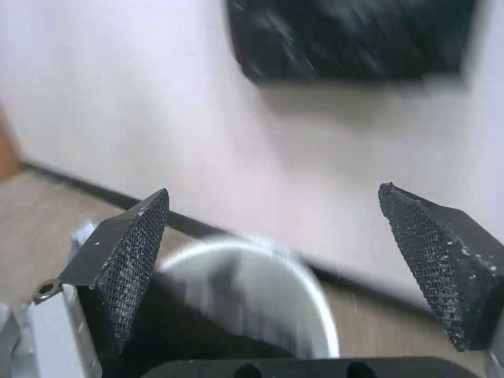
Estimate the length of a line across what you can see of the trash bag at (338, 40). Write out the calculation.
Physical size ≈ 32.4 cm
Opposite edges: (232, 40), (467, 40)
Size in the image = 467 - 232 = 235 px
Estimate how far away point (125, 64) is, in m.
0.691
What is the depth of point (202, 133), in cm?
65.7
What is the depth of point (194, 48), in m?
0.574
